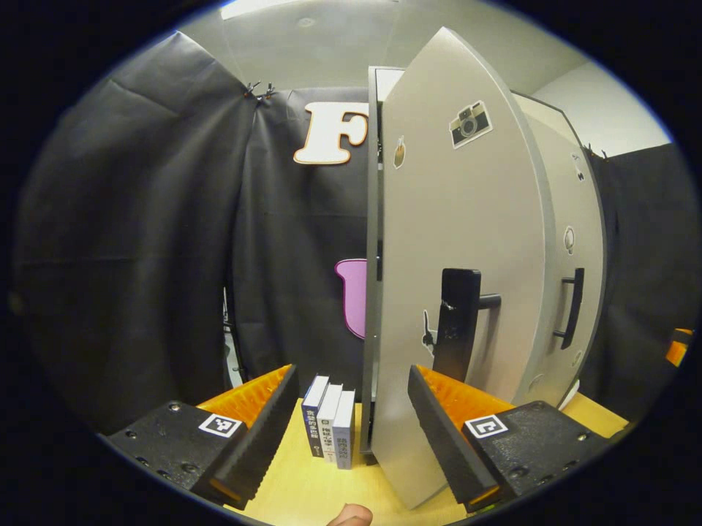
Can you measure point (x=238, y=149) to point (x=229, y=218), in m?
Looks like 0.252 m.
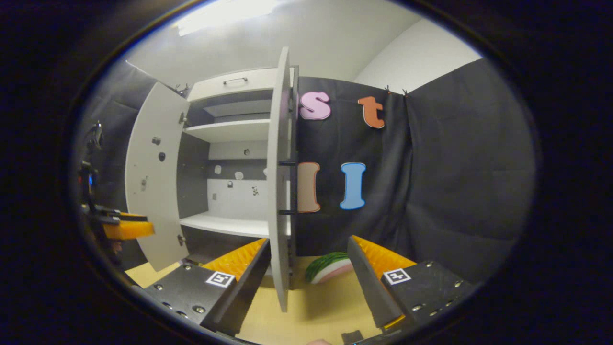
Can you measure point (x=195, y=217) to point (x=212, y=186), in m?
Looks like 0.237 m.
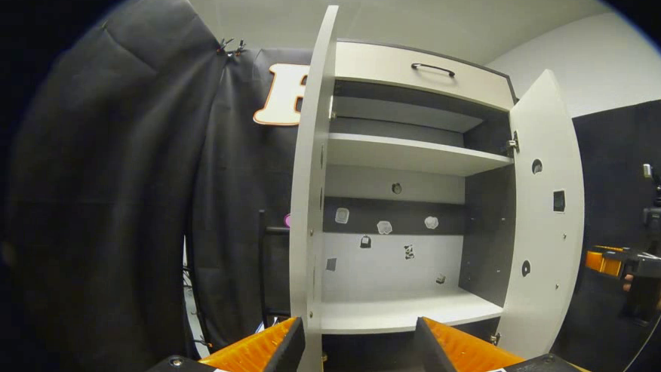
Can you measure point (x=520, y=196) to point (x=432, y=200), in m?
Looks like 0.306 m.
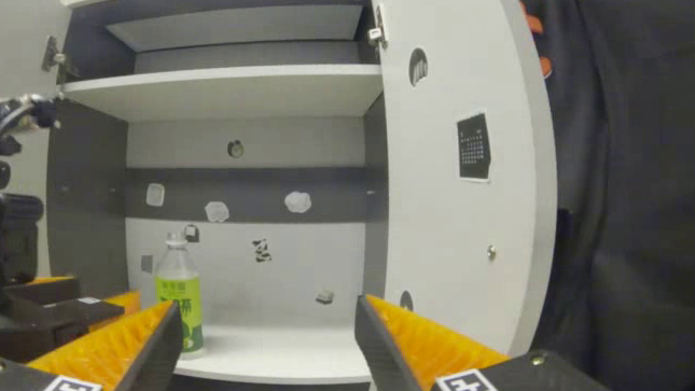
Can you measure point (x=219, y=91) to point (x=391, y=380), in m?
Looks like 0.465 m.
